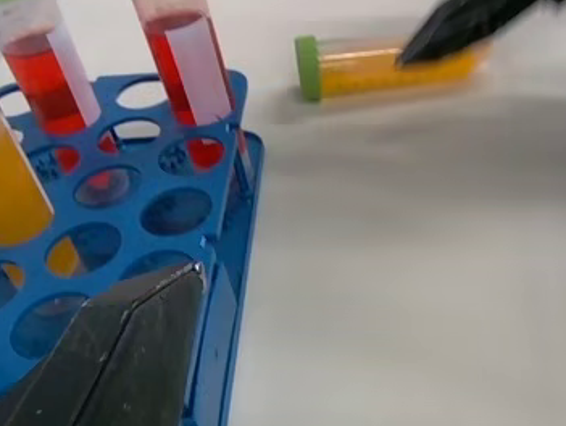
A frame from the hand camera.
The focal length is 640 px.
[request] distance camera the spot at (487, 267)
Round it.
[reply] I'd estimate 0.26 m.
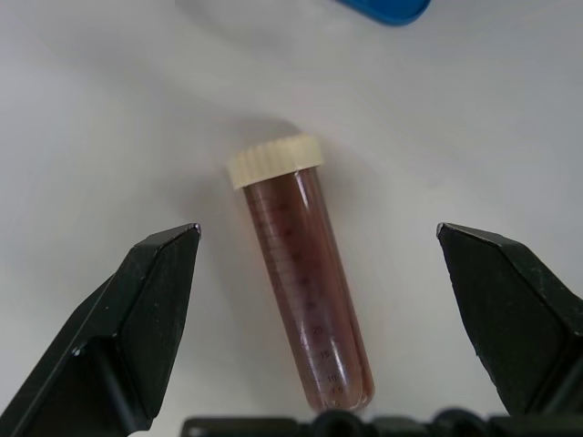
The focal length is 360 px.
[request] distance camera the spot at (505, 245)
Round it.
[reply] I'd estimate 0.08 m.
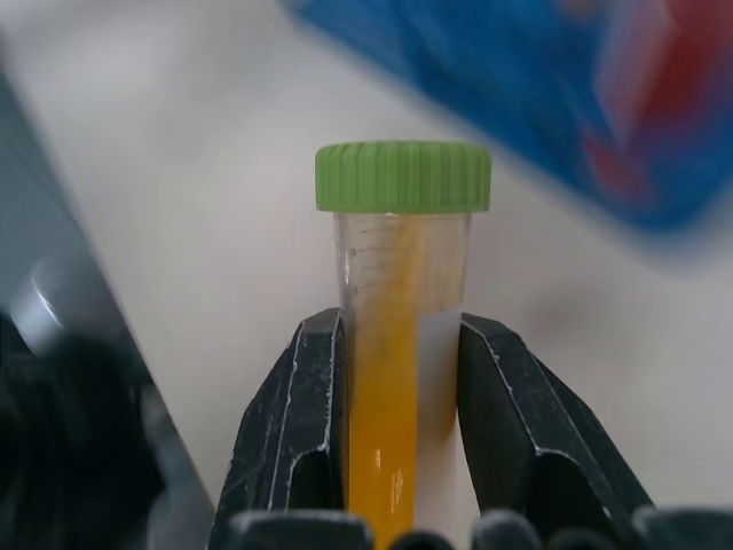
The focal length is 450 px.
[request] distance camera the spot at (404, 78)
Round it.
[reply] I'd estimate 0.21 m.
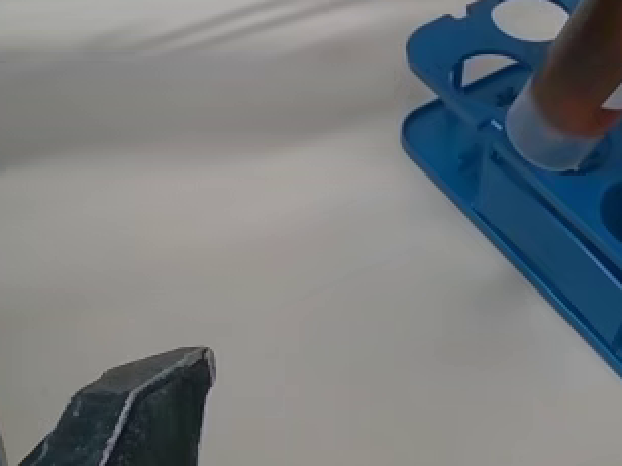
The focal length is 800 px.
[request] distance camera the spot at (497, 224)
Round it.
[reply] I'd estimate 0.26 m.
